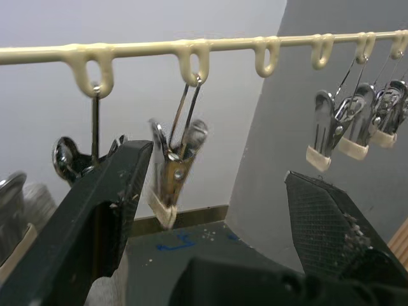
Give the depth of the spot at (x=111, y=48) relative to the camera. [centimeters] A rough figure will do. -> It's roughly 10 cm from the lens.
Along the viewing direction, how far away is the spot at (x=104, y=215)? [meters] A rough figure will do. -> About 0.06 m from the camera.
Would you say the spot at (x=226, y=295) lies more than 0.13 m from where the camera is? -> No
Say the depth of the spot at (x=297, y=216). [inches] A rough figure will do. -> That's 4 in.
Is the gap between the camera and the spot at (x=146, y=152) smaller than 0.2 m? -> Yes
